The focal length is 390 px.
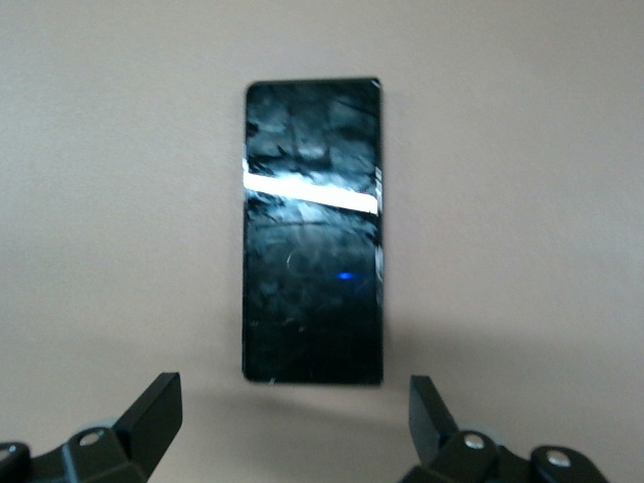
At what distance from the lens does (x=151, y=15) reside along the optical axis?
0.220 metres

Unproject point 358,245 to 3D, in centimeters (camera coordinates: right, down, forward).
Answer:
(1.7, 0.1, 19.8)

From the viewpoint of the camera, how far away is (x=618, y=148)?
0.203 meters

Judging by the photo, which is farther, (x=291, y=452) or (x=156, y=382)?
(x=291, y=452)

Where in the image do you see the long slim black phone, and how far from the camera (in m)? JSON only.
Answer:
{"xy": [314, 231], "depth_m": 0.200}

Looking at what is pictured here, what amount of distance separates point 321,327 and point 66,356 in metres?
0.147

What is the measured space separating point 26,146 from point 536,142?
0.937 feet

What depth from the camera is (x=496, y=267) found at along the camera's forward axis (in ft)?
0.673

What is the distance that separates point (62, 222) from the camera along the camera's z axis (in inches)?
8.66

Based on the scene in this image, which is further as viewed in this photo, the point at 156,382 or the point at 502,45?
the point at 502,45

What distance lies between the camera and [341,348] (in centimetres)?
19.7

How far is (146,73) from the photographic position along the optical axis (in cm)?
22.0

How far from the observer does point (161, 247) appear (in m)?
0.216

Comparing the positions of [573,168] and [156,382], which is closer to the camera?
[156,382]

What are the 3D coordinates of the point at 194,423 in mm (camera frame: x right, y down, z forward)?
(-71, 99, 212)

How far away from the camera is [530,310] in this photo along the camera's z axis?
0.203 metres

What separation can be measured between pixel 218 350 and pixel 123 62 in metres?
0.172

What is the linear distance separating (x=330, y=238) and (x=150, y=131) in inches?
4.71
